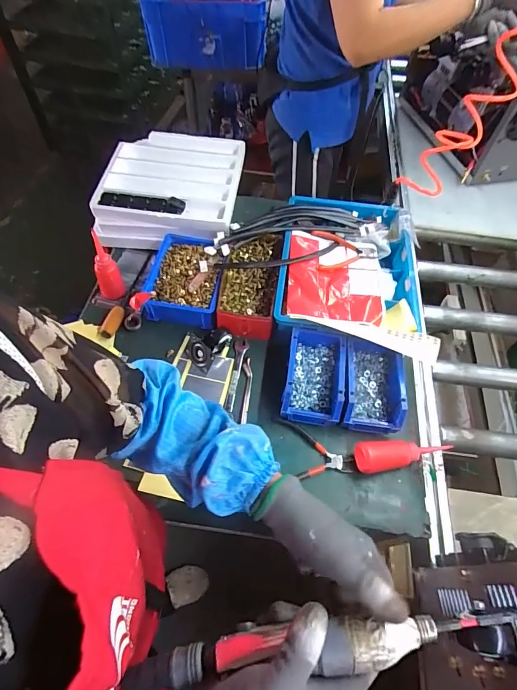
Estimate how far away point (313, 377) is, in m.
0.642
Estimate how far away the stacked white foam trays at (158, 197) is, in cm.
90.6
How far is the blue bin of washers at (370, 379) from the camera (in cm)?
66.7
